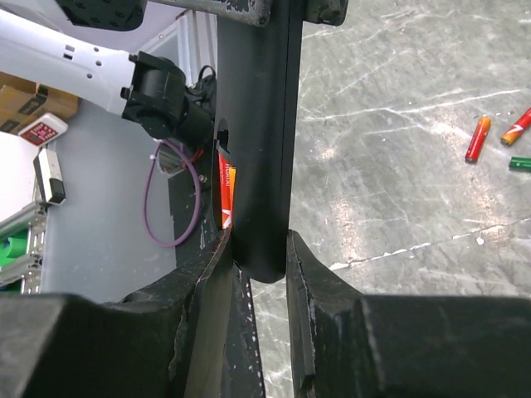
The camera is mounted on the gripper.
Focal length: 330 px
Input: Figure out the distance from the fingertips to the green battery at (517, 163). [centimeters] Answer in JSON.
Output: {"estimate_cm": 27.5}
